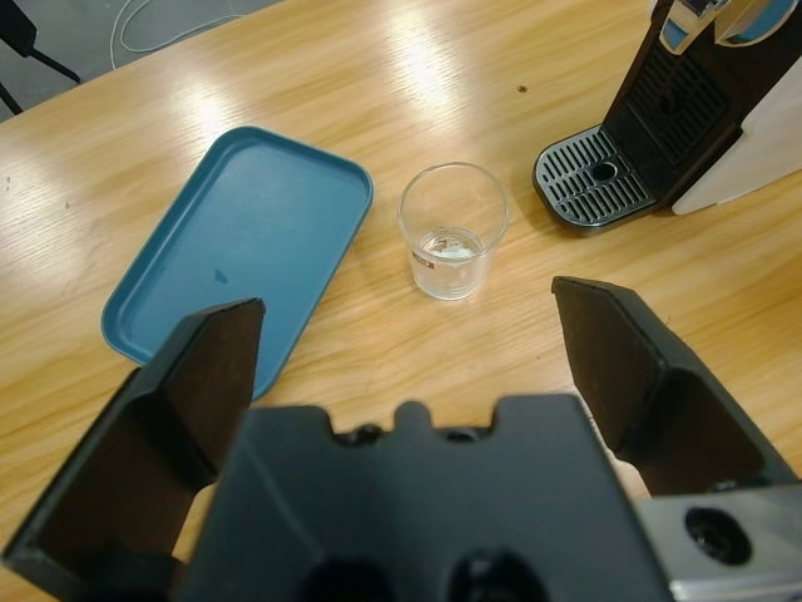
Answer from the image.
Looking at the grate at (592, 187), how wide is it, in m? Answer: about 0.073 m
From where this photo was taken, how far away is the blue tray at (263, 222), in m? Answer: about 0.342 m
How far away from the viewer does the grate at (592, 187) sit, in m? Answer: about 0.299 m
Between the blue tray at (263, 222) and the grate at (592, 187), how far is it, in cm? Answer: about 28.5 cm
